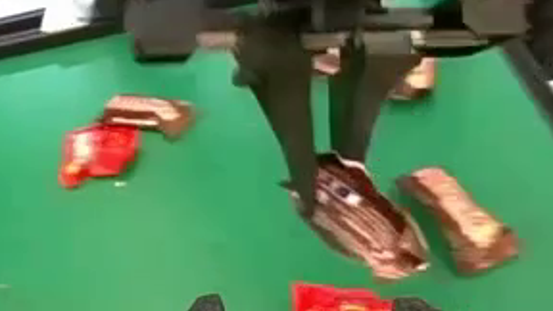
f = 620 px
**Is the separation between the spot at (496,77) and the camera under 220 millimeters?
1) No
2) Yes**
1)

**whether the spot at (89,181) is farther from the viewer than the spot at (93,287)
1) Yes
2) No**
1)

**camera to the spot at (552,54) distance pls
1) 777 millimeters
2) 1631 millimeters**
1)

